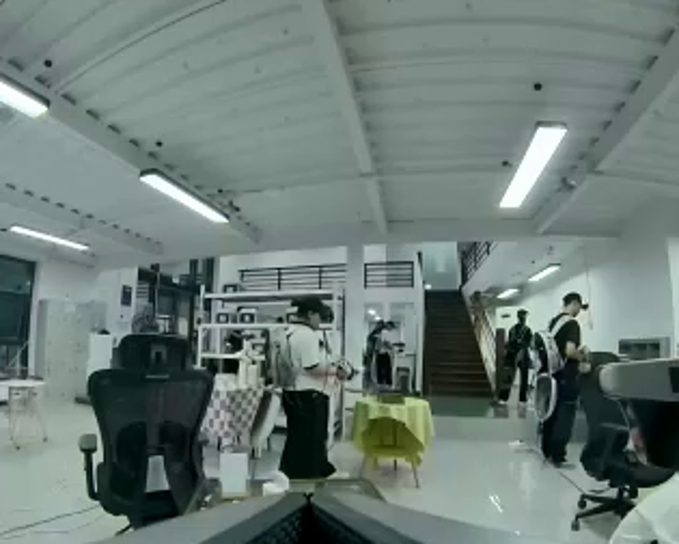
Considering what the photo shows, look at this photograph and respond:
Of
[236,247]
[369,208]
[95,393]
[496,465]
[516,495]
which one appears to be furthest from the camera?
[236,247]

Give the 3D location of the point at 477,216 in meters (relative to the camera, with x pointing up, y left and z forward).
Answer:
(0.761, -1.825, 4.250)

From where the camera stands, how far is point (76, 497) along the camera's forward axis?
1.546m

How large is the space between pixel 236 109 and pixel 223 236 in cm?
281.0

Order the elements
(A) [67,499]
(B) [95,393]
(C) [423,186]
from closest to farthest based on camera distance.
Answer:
1. (B) [95,393]
2. (A) [67,499]
3. (C) [423,186]

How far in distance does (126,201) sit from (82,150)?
1.170m

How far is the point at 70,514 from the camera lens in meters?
1.320

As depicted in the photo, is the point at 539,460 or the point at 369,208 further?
the point at 369,208

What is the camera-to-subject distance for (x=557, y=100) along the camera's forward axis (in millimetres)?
2099

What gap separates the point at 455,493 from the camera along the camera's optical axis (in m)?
2.171

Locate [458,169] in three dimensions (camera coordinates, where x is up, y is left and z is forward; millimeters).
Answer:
(1002, -1136, 3085)

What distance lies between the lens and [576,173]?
8.929 feet

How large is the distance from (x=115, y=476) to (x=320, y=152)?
2.876 meters

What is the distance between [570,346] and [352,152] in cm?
281.5

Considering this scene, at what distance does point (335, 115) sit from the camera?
2493 millimetres

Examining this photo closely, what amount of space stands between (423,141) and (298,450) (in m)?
2.729

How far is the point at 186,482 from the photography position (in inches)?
45.97

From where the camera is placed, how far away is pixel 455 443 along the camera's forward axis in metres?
3.526

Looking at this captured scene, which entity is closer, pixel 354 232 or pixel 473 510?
pixel 473 510

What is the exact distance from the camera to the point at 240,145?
280.3 centimetres

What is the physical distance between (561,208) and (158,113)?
13.161 ft

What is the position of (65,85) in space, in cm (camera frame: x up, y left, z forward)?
(139.9, 183.2, 172.0)

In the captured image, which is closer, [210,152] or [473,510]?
[473,510]
